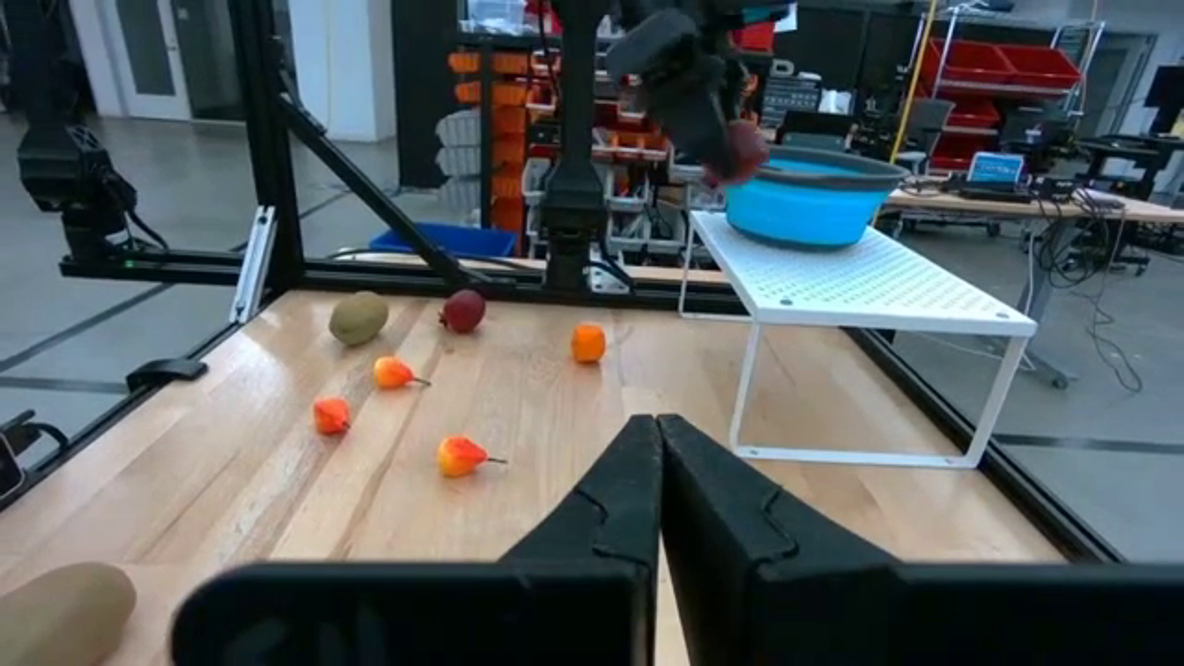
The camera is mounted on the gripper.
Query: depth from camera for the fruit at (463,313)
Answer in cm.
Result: About 67.2 cm.
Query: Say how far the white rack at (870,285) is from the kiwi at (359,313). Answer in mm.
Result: About 500 mm.
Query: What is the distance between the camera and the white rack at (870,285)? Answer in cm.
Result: About 50.7 cm.
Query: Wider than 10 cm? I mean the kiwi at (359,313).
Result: No.
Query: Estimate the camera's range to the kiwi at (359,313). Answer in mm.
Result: About 633 mm.
